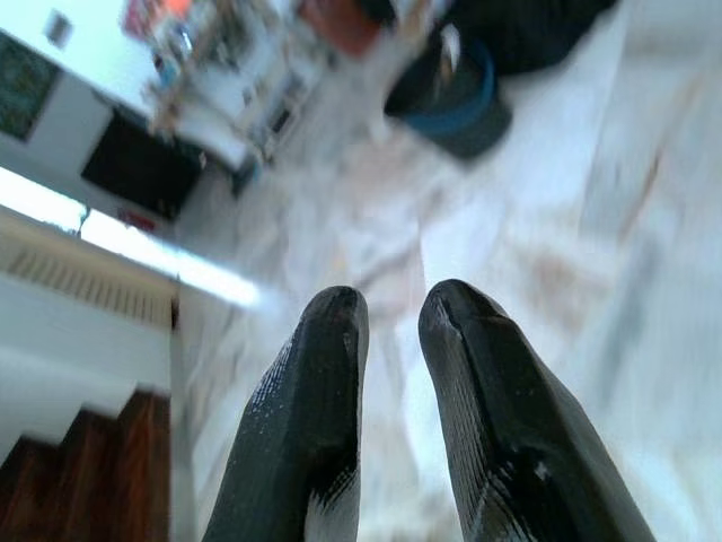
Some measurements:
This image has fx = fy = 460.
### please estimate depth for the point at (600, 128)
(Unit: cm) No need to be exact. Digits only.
106

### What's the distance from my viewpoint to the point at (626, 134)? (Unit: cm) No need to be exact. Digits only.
101

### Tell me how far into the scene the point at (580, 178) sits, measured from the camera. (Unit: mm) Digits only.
1036

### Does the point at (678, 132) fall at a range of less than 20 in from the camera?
No.

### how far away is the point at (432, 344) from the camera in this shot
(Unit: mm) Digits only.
89

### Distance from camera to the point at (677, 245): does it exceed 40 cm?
Yes.

